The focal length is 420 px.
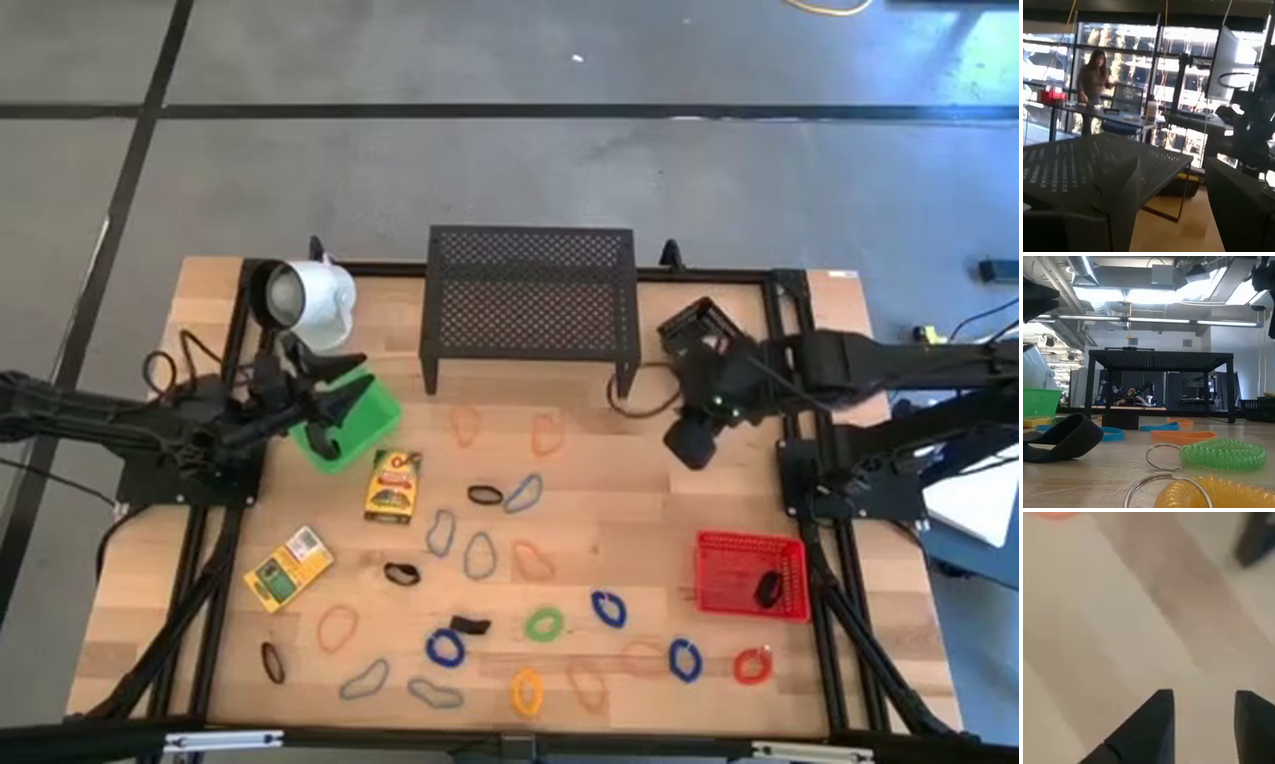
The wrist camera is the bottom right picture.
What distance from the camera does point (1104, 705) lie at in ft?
0.91

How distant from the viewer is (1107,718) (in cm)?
27.6

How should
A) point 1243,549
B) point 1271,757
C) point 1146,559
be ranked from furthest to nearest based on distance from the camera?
point 1146,559
point 1243,549
point 1271,757

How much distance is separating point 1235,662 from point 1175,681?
0.04 meters

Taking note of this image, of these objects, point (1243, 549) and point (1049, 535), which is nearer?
point (1243, 549)

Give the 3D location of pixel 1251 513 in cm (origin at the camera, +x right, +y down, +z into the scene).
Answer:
(5.3, -6.4, 21.1)

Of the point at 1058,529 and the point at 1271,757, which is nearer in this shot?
the point at 1271,757

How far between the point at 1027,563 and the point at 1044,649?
60 mm

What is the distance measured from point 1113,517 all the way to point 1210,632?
0.10 m

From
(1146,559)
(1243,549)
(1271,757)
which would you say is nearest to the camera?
(1271,757)

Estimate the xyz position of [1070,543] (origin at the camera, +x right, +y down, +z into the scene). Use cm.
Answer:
(-5.3, -6.5, 29.0)

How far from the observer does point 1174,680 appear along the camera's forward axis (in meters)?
0.28

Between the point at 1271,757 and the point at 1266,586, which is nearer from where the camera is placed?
the point at 1271,757

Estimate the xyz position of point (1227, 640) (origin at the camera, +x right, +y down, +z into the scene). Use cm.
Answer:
(5.3, 0.2, 27.7)

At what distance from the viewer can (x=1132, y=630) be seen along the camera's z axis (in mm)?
281

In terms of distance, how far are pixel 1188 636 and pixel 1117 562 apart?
7.1 centimetres

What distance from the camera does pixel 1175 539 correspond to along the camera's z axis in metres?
0.29

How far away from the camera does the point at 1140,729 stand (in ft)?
0.26

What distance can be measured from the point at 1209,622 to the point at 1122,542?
8.2 centimetres

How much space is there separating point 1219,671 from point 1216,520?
0.342 feet

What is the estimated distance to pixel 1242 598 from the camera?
28.0 cm

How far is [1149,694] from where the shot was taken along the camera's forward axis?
0.906 ft

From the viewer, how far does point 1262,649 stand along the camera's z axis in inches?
10.83
